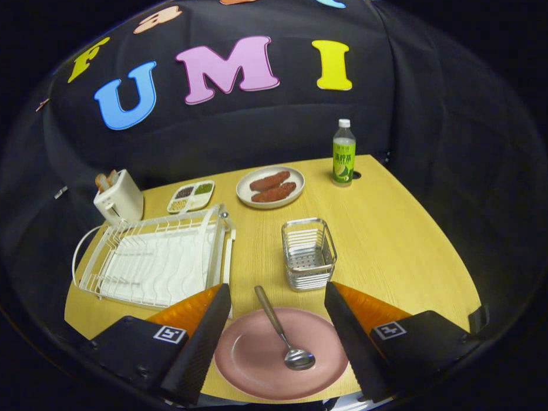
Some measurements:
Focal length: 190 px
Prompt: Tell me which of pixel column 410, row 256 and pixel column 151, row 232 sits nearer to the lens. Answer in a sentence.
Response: Out of pixel column 410, row 256 and pixel column 151, row 232, closest to the camera is pixel column 410, row 256.

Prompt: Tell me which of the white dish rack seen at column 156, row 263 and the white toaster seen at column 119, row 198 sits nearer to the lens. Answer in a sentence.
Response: Out of the white dish rack seen at column 156, row 263 and the white toaster seen at column 119, row 198, closest to the camera is the white dish rack.

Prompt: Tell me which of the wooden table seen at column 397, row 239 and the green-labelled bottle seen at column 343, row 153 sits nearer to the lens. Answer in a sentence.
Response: Out of the wooden table seen at column 397, row 239 and the green-labelled bottle seen at column 343, row 153, closest to the camera is the wooden table.

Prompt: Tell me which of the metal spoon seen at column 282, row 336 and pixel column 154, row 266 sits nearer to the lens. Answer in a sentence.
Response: Out of the metal spoon seen at column 282, row 336 and pixel column 154, row 266, closest to the camera is the metal spoon seen at column 282, row 336.

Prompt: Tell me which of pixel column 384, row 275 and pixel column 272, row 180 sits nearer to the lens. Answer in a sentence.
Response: Out of pixel column 384, row 275 and pixel column 272, row 180, closest to the camera is pixel column 384, row 275.

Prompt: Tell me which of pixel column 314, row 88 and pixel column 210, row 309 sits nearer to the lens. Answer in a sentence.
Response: Out of pixel column 314, row 88 and pixel column 210, row 309, closest to the camera is pixel column 210, row 309.

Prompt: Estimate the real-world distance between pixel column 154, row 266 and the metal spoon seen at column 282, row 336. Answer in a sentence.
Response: Going straight from pixel column 154, row 266 to the metal spoon seen at column 282, row 336 covers 0.338 m.

